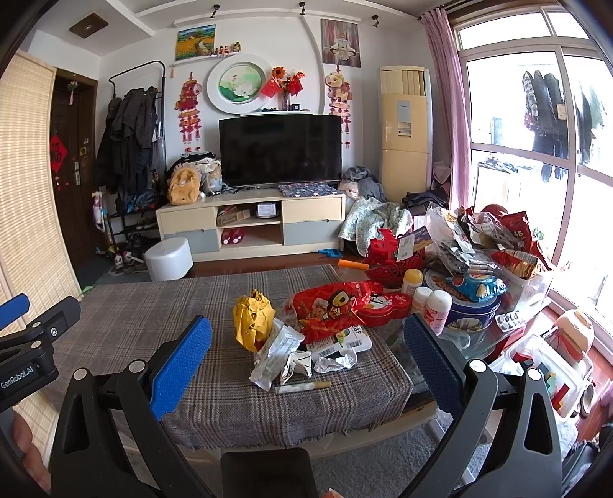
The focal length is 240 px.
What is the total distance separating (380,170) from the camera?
6.629 feet

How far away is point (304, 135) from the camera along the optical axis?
1.87 meters

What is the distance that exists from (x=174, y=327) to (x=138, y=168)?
163.1 centimetres

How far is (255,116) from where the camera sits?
5.670 ft

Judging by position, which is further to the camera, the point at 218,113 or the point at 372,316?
the point at 218,113

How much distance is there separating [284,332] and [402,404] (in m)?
0.28

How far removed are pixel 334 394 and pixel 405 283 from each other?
1.113 feet

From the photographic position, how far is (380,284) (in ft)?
2.03

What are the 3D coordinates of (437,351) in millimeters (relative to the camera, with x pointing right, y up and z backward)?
(53, -41, -79)

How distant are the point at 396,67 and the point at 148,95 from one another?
2.12 meters

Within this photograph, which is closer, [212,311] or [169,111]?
[212,311]

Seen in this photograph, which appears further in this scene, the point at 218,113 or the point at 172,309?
the point at 218,113

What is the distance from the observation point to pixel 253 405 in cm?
33.5

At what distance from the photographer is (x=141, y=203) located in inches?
65.44

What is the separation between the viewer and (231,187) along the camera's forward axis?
1.93m

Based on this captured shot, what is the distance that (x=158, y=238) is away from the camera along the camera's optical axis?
1.86 meters

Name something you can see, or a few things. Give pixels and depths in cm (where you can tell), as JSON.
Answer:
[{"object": "red snack bag", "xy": [331, 307], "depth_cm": 47.6}, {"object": "white stool", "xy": [171, 259], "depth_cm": 133.0}, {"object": "thin stick", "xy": [303, 388], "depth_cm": 36.8}, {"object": "clear bin", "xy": [544, 360]}, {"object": "labelled white packet", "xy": [343, 341], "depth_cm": 45.8}, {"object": "crumpled yellow bag", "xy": [255, 316], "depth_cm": 41.7}]

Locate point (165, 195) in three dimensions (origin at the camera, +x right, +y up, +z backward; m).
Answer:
(-1.264, 0.496, -1.791)
